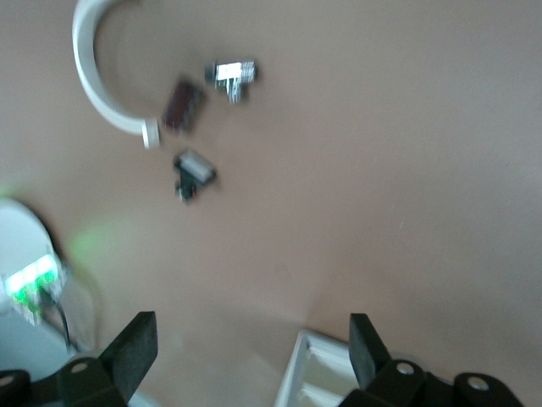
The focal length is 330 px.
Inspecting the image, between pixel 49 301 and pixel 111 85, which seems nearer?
pixel 111 85

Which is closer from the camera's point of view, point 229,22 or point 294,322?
point 229,22

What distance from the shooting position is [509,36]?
29.2 cm

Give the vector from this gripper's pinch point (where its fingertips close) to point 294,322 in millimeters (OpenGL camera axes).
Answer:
(42, -115, -340)

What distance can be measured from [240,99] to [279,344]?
38.3cm

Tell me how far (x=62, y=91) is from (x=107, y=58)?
97mm

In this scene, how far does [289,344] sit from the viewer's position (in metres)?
0.527

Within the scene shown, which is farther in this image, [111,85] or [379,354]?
[111,85]

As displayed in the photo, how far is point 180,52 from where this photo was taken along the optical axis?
0.386 meters

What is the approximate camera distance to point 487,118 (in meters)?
0.322

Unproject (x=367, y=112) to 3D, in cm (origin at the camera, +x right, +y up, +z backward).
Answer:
(10.1, 10.2, -35.2)

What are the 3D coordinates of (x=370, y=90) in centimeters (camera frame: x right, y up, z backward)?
(10.2, 12.2, -34.3)

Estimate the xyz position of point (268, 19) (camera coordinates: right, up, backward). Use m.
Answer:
(-0.006, 0.198, -0.344)

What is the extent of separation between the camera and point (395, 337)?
0.461m

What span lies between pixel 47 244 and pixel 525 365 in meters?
0.751

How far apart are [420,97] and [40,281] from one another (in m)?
0.675

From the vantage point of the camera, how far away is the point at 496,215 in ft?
1.169

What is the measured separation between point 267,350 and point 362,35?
1.566 ft

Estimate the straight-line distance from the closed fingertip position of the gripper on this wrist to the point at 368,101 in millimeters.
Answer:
277

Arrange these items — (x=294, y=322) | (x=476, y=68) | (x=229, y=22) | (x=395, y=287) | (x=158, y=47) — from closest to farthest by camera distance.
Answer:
1. (x=476, y=68)
2. (x=229, y=22)
3. (x=158, y=47)
4. (x=395, y=287)
5. (x=294, y=322)

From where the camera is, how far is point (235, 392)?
61.7 centimetres

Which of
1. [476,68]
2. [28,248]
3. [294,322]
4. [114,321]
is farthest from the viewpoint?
[114,321]

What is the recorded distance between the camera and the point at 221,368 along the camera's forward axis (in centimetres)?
60.1

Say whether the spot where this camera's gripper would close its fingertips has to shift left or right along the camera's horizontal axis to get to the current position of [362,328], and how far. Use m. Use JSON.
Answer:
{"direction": "right", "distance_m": 0.047}

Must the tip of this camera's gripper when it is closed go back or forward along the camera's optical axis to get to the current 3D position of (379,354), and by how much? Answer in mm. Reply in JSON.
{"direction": "back", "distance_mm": 47}

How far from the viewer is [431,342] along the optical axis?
447 mm

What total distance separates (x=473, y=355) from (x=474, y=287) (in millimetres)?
111
